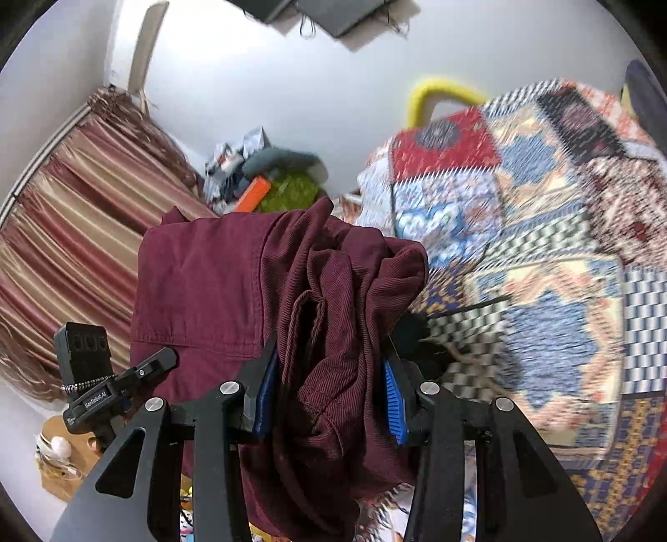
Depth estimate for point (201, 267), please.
Point (201, 267) lies at roughly 14.9 centimeters from the camera.
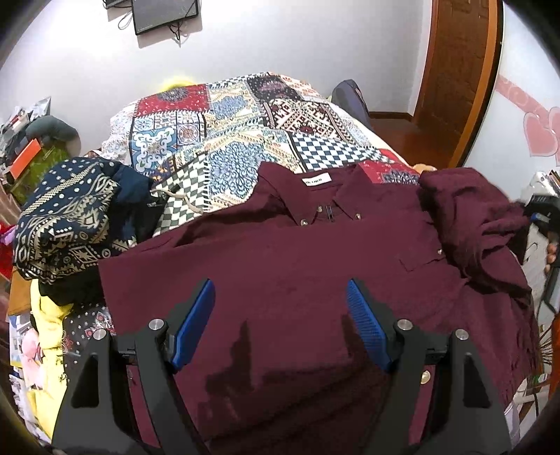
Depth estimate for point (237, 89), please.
Point (237, 89) lies at roughly 61.9 centimeters from the camera.
